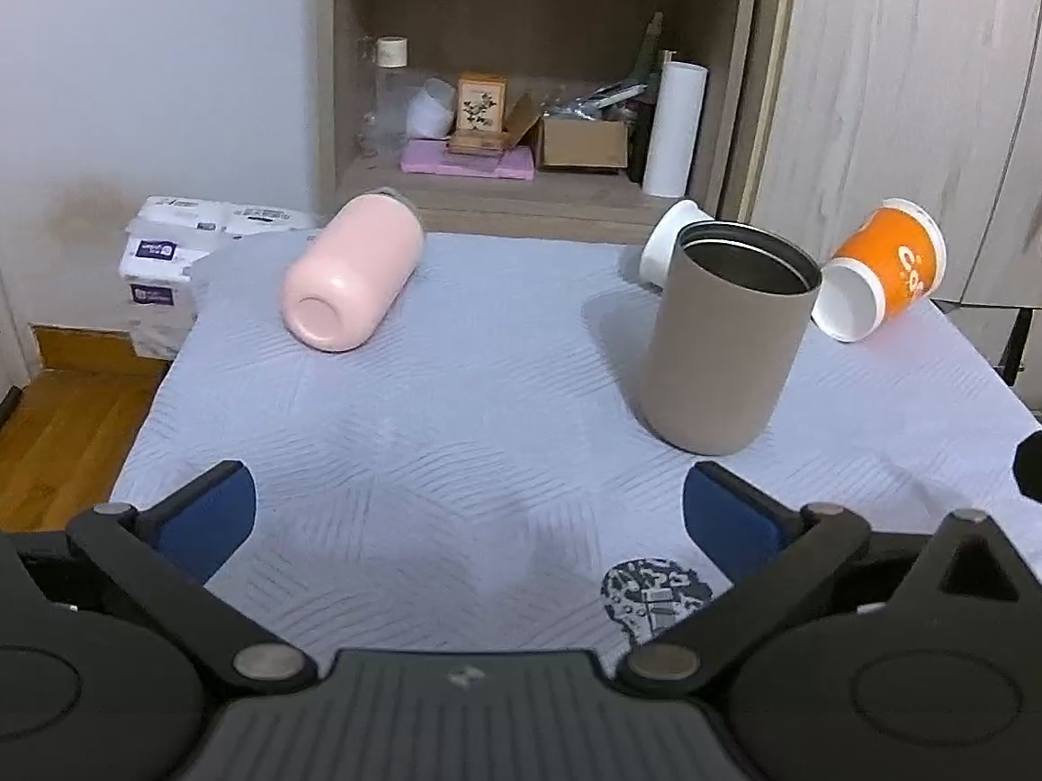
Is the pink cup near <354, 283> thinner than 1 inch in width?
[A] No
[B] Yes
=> [A]
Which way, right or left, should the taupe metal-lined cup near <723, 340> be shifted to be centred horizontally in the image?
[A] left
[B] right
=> [A]
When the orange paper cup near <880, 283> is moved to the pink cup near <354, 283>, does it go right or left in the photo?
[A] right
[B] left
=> [B]
